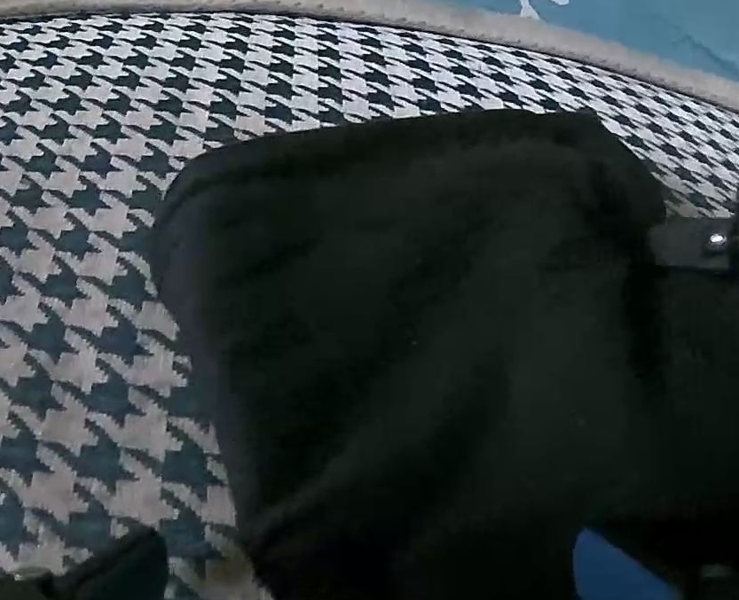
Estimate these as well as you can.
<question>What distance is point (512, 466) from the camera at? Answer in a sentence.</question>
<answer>The camera sees point (512, 466) at a depth of 6.1 inches.</answer>
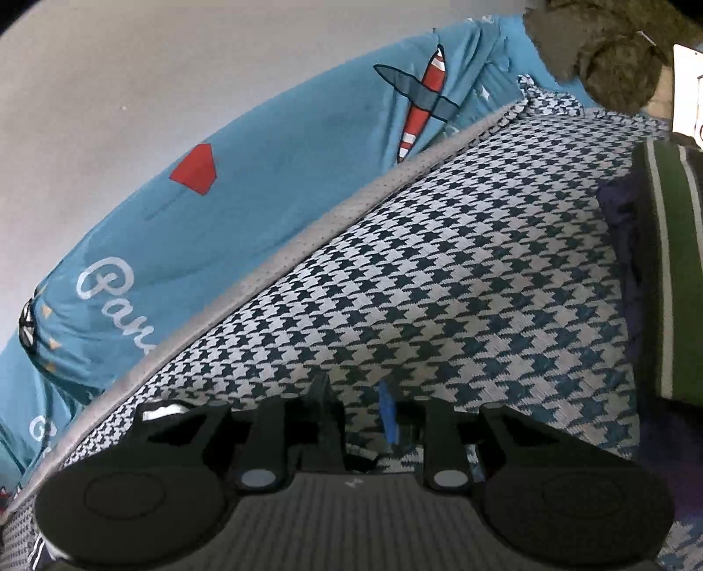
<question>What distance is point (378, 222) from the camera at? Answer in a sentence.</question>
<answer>The camera sees point (378, 222) at a depth of 13.5 inches.</answer>
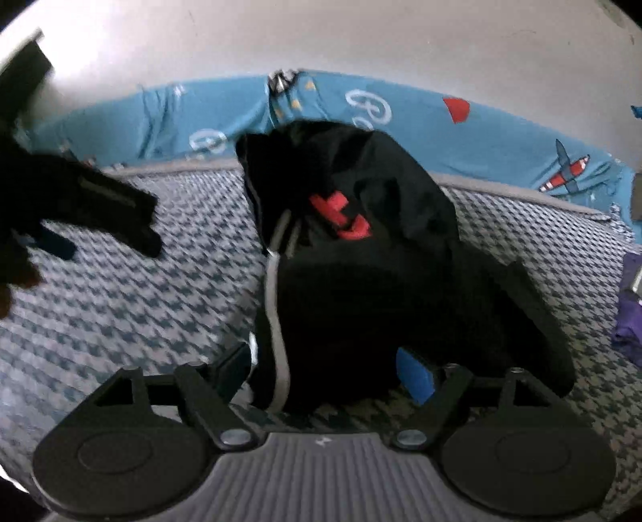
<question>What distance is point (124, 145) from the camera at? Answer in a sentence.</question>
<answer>The camera sees point (124, 145) at a depth of 18.8 inches.</answer>
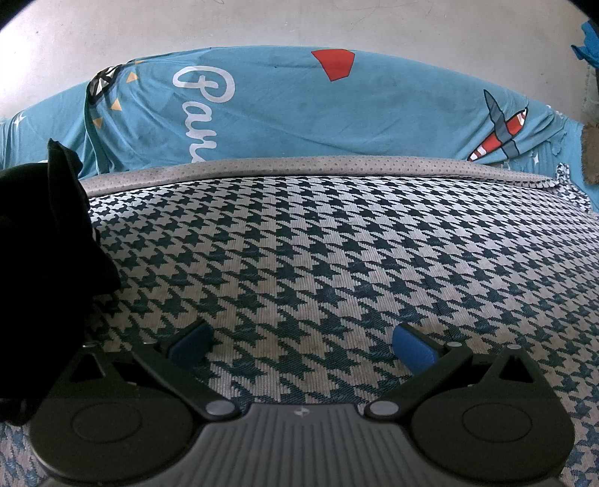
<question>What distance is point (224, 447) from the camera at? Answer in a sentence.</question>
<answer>The camera sees point (224, 447) at a depth of 1.7 inches.</answer>
